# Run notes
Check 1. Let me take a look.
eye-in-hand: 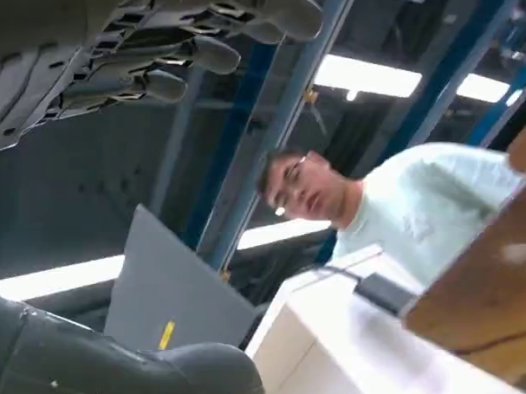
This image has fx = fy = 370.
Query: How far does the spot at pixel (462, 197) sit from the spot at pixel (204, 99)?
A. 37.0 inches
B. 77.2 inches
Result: B. 77.2 inches
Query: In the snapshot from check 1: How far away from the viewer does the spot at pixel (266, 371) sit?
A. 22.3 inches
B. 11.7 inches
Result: A. 22.3 inches
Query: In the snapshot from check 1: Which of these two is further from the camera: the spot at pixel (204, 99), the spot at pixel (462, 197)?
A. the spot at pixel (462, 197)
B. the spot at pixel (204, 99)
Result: B. the spot at pixel (204, 99)
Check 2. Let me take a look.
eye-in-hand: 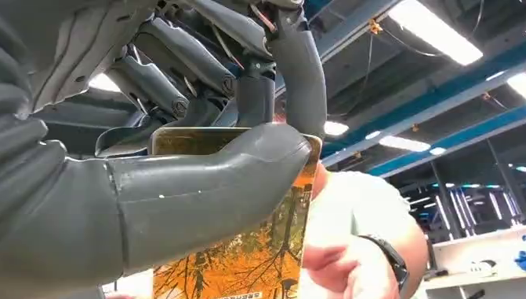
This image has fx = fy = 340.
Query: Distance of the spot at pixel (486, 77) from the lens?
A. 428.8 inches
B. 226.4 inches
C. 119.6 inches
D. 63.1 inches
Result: C. 119.6 inches
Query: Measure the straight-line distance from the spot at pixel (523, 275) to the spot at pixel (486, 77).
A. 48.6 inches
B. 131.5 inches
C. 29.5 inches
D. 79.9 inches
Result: D. 79.9 inches
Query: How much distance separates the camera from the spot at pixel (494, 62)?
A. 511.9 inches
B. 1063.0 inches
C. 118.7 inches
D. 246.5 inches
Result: C. 118.7 inches
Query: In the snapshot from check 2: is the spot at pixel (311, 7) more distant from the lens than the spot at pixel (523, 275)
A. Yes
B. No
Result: A. Yes
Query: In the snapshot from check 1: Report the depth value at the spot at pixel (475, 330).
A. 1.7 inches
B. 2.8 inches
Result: B. 2.8 inches
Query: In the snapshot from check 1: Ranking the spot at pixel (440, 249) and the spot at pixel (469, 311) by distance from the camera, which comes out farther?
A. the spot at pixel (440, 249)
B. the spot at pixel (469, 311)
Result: A. the spot at pixel (440, 249)
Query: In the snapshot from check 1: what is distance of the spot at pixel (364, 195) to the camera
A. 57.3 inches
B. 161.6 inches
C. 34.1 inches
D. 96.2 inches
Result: C. 34.1 inches
